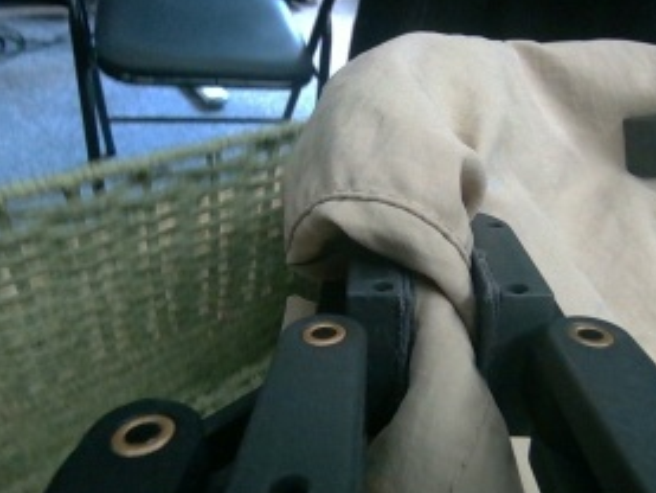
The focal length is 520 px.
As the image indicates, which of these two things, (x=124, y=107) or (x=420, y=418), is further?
(x=124, y=107)

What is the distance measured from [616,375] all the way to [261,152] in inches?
7.71

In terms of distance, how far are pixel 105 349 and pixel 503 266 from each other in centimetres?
21.9

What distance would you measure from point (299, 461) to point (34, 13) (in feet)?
7.137

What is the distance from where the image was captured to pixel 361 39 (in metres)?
1.359

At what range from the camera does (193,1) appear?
1.047 metres

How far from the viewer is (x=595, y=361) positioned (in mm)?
64

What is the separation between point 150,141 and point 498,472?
1.428 meters

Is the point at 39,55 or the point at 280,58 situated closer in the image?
the point at 280,58

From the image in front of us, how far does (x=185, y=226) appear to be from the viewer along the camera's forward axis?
235 millimetres

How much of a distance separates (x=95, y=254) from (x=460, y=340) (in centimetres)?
17.6

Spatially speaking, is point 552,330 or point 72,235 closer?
point 552,330

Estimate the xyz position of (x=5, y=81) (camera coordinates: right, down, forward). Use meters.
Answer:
(-0.891, -0.460, 1.511)

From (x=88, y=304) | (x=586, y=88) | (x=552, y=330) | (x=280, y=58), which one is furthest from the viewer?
(x=280, y=58)

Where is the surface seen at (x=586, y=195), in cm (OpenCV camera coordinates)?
(10.2, -2.0, 19.3)

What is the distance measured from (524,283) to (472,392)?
0.76 inches

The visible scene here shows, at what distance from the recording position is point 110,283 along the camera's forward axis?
230 millimetres

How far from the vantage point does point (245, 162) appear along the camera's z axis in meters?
0.233

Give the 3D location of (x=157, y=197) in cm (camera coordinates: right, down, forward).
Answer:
(-6.9, -2.0, 21.7)

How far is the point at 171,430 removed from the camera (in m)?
0.063

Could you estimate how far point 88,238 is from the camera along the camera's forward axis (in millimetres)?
210

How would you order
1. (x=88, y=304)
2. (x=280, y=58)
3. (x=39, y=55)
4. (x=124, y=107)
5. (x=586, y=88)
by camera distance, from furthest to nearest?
(x=39, y=55) > (x=124, y=107) > (x=280, y=58) > (x=88, y=304) > (x=586, y=88)

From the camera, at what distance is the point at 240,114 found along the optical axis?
5.139ft
